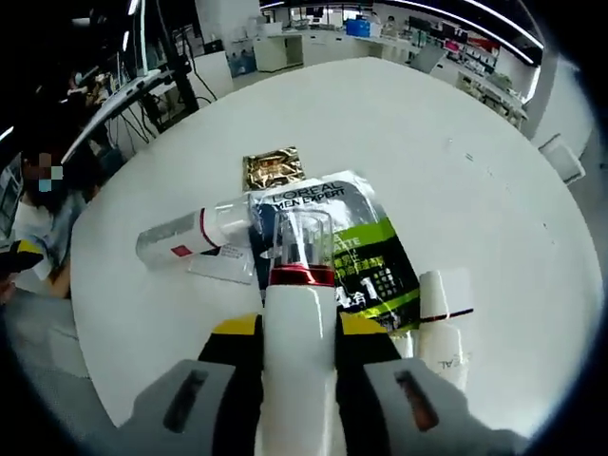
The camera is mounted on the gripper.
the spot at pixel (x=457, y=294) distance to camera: 9.6 cm
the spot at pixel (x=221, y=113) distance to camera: 30.8 cm
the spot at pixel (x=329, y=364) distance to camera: 8.1 cm
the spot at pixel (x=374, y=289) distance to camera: 13.3 cm
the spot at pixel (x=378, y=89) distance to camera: 33.2 cm
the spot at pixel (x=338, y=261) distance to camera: 14.6 cm
